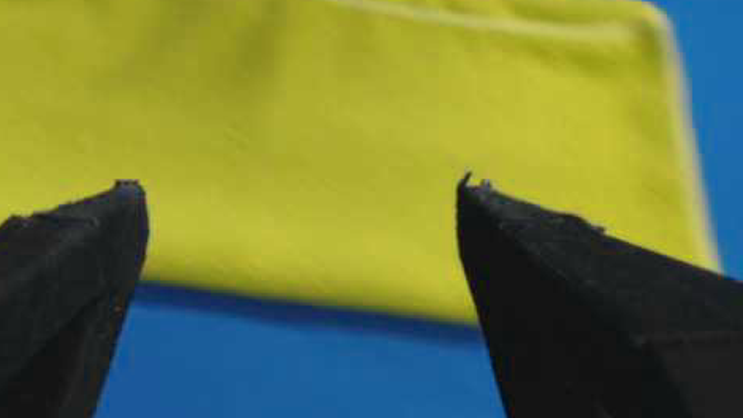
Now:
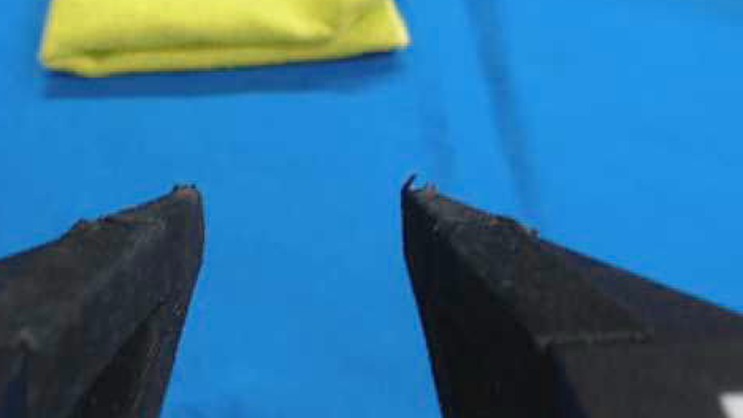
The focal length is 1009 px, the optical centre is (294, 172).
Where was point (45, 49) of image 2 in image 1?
hidden
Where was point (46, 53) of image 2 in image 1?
hidden
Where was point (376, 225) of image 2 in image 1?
out of view
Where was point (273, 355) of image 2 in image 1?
out of view
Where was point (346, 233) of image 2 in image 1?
out of view
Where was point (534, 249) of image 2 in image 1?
on the gripper
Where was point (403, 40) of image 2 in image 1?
hidden
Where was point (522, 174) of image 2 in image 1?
out of view
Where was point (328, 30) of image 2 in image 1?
hidden
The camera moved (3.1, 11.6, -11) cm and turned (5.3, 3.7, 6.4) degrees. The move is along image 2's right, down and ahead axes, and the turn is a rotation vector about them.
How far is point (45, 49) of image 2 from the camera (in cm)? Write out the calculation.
Match in image 1: hidden, so can't triangulate
Estimated depth ≈ 40.5 cm
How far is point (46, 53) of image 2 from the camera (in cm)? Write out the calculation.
Match in image 1: hidden, so can't triangulate
Estimated depth ≈ 40.5 cm
